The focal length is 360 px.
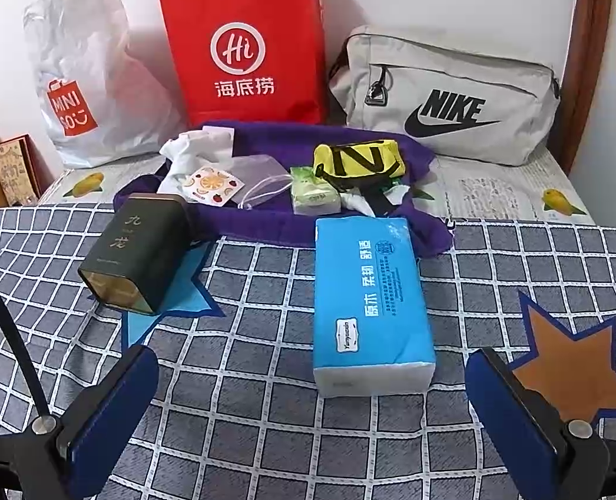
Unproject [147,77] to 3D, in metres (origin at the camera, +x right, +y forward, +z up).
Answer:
(-0.263, 0.503, 0.280)

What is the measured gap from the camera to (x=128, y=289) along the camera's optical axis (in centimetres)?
31.9

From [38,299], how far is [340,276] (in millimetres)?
375

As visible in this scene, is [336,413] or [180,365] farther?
[180,365]

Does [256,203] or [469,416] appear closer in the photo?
[469,416]

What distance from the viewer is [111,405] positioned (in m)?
0.075

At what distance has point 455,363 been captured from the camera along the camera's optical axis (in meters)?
0.284

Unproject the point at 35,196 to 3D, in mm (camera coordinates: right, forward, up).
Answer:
(-701, 734, 135)

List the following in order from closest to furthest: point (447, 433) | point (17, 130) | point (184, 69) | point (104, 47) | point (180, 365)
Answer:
point (447, 433) < point (180, 365) < point (104, 47) < point (184, 69) < point (17, 130)

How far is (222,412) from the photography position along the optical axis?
0.884 ft

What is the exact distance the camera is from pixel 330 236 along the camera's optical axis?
1.067 feet

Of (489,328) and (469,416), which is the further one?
(489,328)

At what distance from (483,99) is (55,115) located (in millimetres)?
680

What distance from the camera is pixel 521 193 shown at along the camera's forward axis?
17.43 inches

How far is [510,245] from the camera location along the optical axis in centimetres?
36.6

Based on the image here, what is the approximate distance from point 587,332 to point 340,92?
0.475 metres

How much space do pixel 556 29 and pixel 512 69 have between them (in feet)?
0.729

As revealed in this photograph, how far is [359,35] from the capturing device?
47.0 centimetres

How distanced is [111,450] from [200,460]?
211 millimetres

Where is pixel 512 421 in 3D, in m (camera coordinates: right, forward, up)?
(0.050, 0.071, -0.042)

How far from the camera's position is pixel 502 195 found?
43.9 cm

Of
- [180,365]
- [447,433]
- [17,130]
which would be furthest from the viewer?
[17,130]

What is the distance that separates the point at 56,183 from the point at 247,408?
0.566 meters
